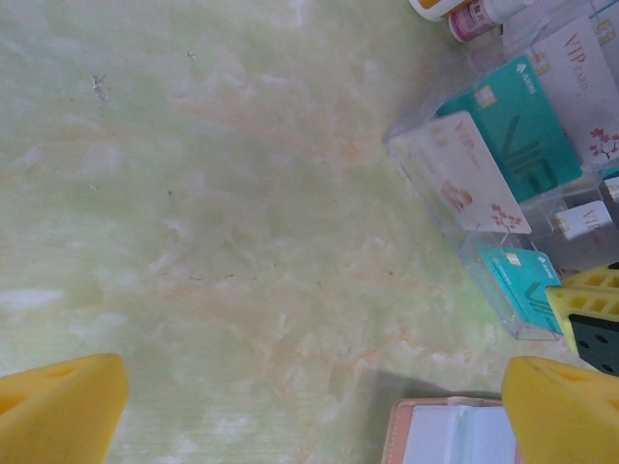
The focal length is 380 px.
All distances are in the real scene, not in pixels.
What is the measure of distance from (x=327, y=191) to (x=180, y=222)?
8.3cm

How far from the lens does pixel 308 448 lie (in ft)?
0.65

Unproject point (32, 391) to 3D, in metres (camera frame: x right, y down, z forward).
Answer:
(-0.052, 0.030, 0.070)

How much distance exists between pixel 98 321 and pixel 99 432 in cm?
7.7

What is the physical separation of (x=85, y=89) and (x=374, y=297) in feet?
0.59

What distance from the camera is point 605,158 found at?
208mm

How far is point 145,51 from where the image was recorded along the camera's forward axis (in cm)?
16.8

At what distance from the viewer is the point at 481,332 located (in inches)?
11.06

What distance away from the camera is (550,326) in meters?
0.27

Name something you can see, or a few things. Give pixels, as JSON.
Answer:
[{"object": "clear stand", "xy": [411, 145]}]

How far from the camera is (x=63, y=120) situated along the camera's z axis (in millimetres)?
149

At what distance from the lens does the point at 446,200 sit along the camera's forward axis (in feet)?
0.81

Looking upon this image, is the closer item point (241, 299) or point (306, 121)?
point (241, 299)

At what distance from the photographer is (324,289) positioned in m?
0.21

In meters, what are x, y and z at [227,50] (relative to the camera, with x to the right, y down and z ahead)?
(-0.041, -0.090, 0.189)

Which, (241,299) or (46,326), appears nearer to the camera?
(46,326)

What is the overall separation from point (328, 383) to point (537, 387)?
140 mm
